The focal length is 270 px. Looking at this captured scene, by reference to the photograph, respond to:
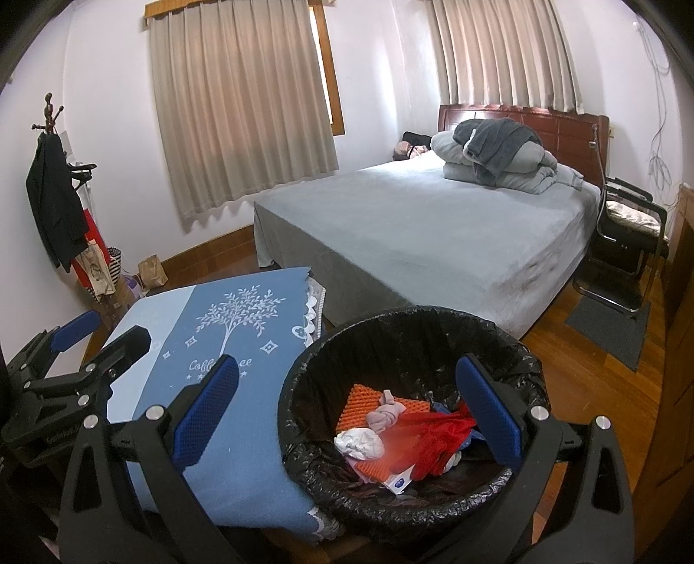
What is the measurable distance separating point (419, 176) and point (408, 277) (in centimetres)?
125.5

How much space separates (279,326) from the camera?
473mm

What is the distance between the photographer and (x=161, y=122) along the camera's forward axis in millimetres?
1426

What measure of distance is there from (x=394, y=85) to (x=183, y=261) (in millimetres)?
2938

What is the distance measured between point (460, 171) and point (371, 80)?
71.04 inches

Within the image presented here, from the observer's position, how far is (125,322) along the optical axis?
562mm

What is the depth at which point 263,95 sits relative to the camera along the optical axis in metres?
1.77

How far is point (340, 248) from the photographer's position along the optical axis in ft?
2.89

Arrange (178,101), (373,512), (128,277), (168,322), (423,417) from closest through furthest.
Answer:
(373,512), (423,417), (168,322), (178,101), (128,277)

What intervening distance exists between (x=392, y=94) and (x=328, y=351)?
3123 mm

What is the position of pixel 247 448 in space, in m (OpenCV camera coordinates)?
(-0.128, 0.207, 0.274)

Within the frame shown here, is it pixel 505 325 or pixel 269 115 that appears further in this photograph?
pixel 269 115

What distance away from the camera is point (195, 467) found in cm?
24.3

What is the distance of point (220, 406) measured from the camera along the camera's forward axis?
0.09 meters

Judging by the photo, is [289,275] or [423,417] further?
[289,275]

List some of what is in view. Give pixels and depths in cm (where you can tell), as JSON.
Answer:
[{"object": "grey cover", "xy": [434, 226], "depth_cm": 85.8}, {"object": "pink knotted rag", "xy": [386, 414], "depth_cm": 37.2}, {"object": "coat rack", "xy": [49, 116]}, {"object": "black liner", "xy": [304, 434], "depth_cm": 27.2}, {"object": "black chair", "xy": [629, 243]}, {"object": "grey mat", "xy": [607, 326]}]

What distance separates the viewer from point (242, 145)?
74.30 inches

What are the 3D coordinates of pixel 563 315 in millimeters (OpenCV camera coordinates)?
(1034, 145, 969)
